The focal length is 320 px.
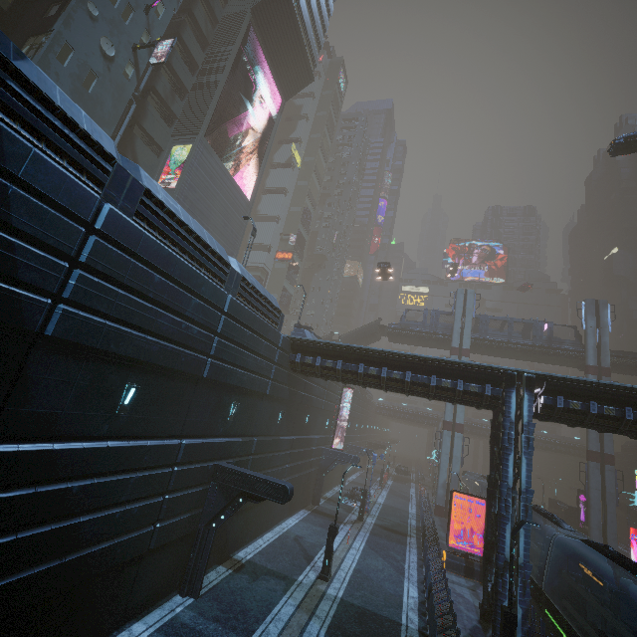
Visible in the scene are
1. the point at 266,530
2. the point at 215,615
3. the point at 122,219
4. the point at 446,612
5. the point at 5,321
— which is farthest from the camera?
the point at 266,530

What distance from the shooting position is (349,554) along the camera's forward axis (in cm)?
2002

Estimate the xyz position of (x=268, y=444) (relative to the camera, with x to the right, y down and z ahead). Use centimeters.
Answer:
(-298, 747, 1889)

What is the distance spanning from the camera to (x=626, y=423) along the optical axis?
14.7 m

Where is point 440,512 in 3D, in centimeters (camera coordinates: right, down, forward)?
(1327, 2106, 3466)

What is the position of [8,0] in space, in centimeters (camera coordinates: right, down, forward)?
(-1812, -1858, 1861)

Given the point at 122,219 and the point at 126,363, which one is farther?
the point at 126,363

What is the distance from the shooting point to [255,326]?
52.1 feet

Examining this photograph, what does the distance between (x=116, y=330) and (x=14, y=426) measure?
2.94 meters

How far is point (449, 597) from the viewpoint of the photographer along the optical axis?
50.0 feet

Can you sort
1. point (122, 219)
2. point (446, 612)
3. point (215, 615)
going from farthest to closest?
point (446, 612) → point (215, 615) → point (122, 219)

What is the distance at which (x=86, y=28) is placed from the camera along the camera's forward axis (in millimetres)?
18578

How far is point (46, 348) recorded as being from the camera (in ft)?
24.3

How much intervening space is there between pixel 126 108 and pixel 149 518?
2500 cm

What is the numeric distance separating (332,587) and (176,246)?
17464 millimetres

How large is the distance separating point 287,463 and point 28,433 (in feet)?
57.4

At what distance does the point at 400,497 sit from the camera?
40.7 meters

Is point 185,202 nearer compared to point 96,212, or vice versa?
point 96,212

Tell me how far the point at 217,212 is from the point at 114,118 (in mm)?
9832

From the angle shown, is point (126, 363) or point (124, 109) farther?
point (124, 109)

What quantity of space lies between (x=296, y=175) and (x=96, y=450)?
6278cm

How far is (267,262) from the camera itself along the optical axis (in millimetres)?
55969

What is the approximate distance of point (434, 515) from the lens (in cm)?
3522
